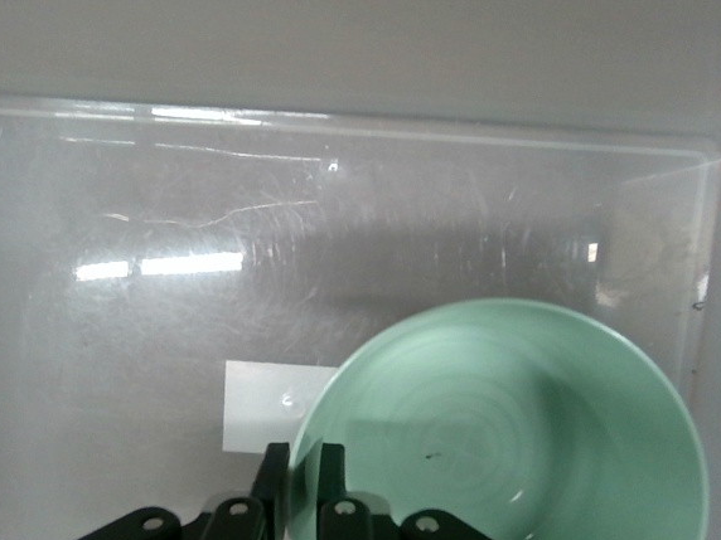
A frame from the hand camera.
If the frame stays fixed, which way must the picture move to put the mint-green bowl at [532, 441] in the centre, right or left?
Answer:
Left
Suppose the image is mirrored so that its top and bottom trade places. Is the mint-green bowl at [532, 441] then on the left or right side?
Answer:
Right
